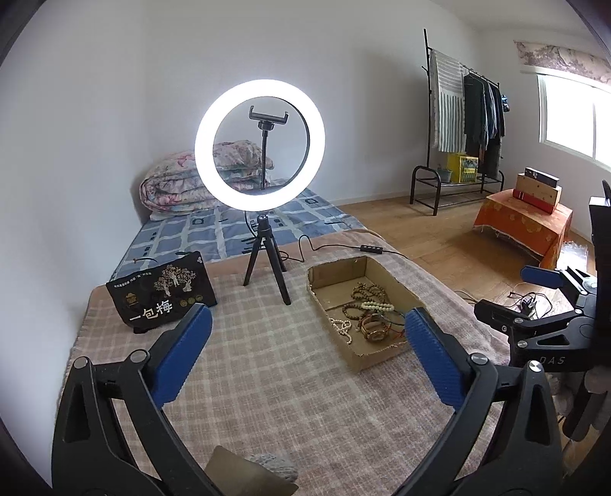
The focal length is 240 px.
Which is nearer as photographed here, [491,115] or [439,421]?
[439,421]

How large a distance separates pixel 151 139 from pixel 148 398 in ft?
5.747

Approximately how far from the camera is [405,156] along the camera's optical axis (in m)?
2.056

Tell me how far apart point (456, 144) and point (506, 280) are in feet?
4.594

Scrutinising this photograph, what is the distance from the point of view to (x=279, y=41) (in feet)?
4.043

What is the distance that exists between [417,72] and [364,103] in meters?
0.797

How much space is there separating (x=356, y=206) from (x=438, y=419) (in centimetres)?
191.6

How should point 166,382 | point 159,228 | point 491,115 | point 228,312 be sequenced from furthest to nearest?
point 491,115 > point 159,228 > point 228,312 > point 166,382

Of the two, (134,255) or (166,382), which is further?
(134,255)

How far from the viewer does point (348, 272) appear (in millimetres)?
574

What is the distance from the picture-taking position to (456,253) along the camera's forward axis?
1.253 metres

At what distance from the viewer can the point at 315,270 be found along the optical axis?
543mm

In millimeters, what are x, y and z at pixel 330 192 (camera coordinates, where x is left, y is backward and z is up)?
(-213, -1985, 474)

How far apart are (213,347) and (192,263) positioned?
0.181 meters

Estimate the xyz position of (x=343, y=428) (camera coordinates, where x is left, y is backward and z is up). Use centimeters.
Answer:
(-5.5, -27.0, -26.7)

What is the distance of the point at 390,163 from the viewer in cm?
204.6

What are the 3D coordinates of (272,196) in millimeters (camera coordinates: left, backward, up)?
(67, -464, 104)

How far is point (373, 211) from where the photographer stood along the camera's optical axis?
189.5 cm

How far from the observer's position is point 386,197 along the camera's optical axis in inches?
86.96

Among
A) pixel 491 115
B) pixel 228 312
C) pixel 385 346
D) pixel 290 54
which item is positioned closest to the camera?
pixel 385 346

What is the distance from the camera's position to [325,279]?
561 millimetres

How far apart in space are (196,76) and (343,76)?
3.721 feet

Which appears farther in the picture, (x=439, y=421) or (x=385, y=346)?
(x=385, y=346)
